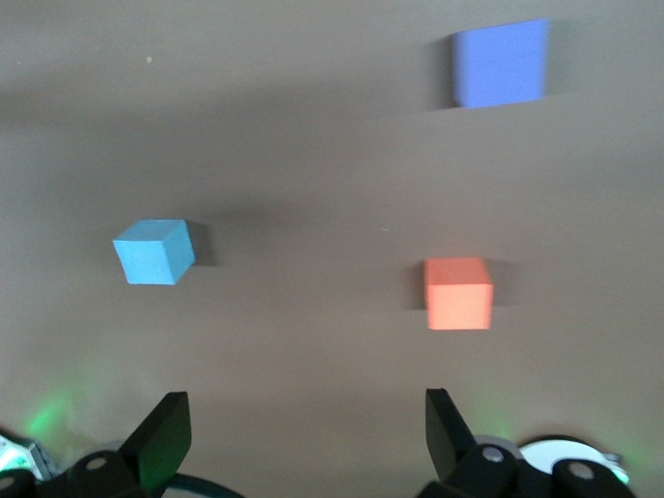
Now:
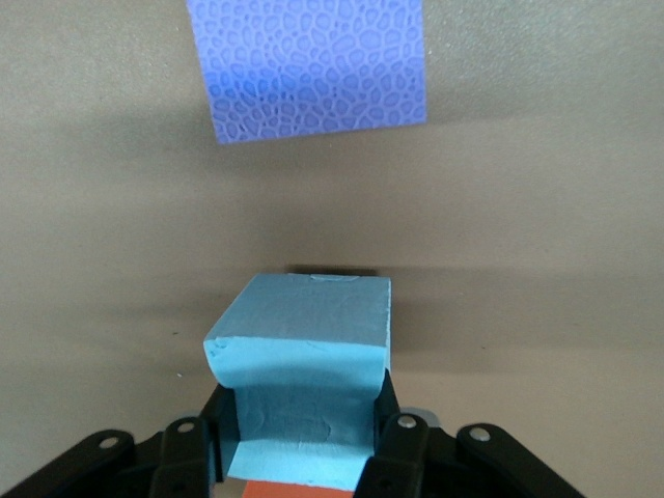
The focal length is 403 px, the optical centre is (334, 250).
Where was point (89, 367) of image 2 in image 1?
[337, 224]
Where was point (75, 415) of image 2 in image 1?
[321, 254]
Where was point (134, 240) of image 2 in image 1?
[379, 152]
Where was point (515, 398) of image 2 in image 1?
[559, 222]
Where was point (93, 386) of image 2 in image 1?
[337, 235]
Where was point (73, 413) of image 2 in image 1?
[320, 253]
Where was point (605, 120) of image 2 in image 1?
[603, 88]
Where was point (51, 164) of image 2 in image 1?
[345, 116]
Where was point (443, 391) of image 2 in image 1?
[524, 221]
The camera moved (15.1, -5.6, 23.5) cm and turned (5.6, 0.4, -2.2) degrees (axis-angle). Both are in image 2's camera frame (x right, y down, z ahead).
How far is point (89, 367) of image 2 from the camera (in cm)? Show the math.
Match in image 1: (337, 224)
Lens distortion: small
Corrected for the turn = (337, 224) rotated by (-5.6, -0.4, 2.2) degrees = (334, 264)
Parallax in x = 334 - 89 = 245 px
Pixels from centre = 334 - 334 = 0 px
Depth = (focal length × move right - pixels from centre × move ahead) / parallax = (403 × 15.1 - 0 × 23.5) / 245 = (6085.3 - 0) / 245 = 6085.3 / 245 = 24.8 cm
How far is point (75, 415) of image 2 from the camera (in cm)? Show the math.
Match in image 1: (321, 254)
Lens distortion: small
Corrected for the turn = (321, 254) rotated by (-5.6, -0.4, 2.2) degrees = (317, 293)
Parallax in x = 317 - 75 = 242 px
Pixels from centre = 317 - 334 = -17 px
Depth = (focal length × move right - pixels from centre × move ahead) / parallax = (403 × 15.1 - (-17) × 23.5) / 242 = (6085.3 - (-399.5)) / 242 = 6484.8 / 242 = 26.8 cm
